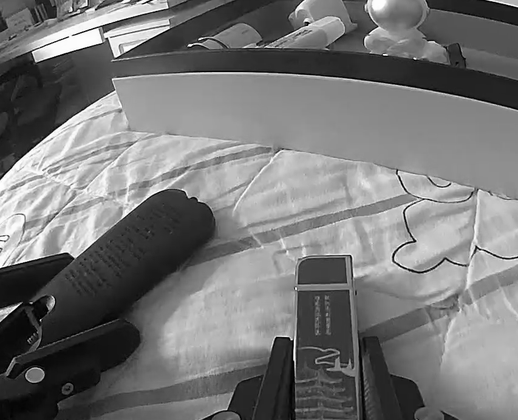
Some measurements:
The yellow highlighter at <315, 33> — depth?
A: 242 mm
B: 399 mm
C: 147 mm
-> A: 242 mm
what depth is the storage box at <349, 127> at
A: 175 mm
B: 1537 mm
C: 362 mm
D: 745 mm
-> A: 175 mm
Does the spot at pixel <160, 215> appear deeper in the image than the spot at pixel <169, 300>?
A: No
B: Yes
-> B: Yes
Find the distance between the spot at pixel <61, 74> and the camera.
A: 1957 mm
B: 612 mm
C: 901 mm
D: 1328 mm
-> A: 1957 mm
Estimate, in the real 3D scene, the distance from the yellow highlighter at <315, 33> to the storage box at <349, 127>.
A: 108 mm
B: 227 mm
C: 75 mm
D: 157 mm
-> A: 108 mm
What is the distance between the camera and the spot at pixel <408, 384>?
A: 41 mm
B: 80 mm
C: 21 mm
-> B: 80 mm
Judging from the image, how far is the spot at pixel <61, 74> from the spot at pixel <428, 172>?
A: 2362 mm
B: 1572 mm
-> A: 2362 mm
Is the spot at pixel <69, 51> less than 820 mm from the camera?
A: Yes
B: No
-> B: No
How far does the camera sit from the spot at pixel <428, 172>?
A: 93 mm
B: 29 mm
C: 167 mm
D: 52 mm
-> C: 167 mm
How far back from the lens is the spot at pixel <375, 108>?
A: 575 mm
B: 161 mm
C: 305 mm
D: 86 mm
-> B: 161 mm
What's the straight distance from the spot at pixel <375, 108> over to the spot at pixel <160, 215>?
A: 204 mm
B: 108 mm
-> B: 108 mm
